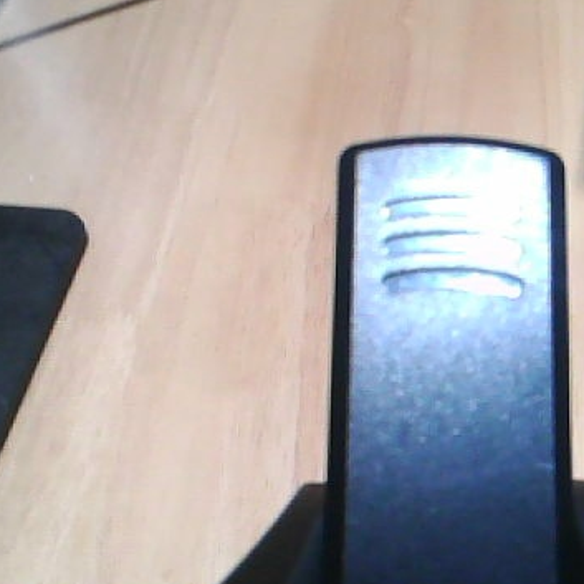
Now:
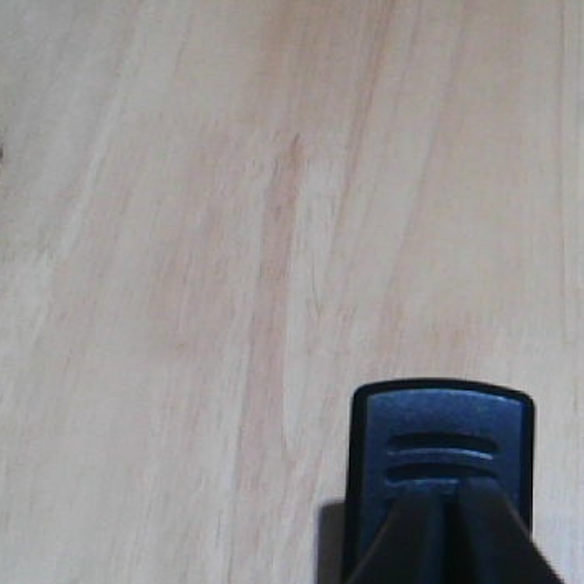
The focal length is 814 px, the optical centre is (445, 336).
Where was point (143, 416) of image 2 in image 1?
[216, 437]
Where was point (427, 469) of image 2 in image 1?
moved
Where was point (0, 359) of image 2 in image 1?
[98, 399]
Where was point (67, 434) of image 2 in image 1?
[154, 455]
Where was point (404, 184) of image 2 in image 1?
hidden
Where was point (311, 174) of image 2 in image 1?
hidden
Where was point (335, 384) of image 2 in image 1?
hidden
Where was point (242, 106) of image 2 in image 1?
[283, 187]
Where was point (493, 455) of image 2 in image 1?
moved
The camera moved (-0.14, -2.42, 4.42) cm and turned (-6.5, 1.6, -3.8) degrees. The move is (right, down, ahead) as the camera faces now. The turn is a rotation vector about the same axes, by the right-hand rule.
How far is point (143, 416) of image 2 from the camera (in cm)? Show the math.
Same point in image 1: (216, 437)
Lens distortion: small
Corrected for the turn = (216, 437) rotated by (6.5, -1.6, 3.8) degrees = (190, 329)
Disparity in y = 329 - 416 = -87 px
Pixels from centre = 329 - 336 = -7 px
Depth = (focal length · move down - pixels from centre · move ahead) / disparity = (814 · (-2.42) - (-7) · 4.42) / (-87) = (-1969.88 - (-30.94)) / (-87) = -1938.94 / (-87) = 22.3 cm
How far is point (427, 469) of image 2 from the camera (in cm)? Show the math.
Same point in image 1: it moved, so can't triangulate
Depth ≈ 13.7 cm
